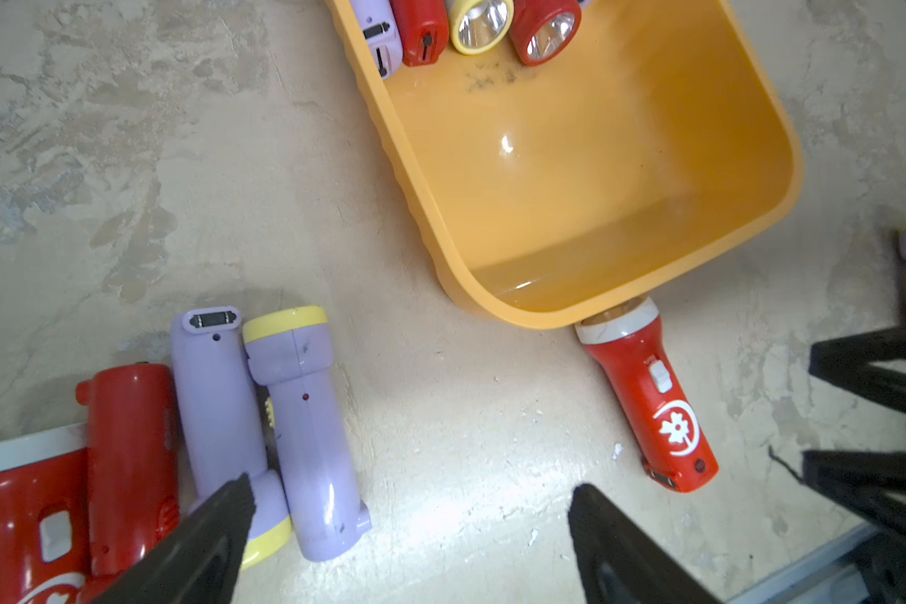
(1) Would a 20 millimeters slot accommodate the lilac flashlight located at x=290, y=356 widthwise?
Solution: No.
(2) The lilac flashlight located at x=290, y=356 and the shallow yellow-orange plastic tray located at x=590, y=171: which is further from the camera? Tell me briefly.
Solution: The shallow yellow-orange plastic tray is the more distant one.
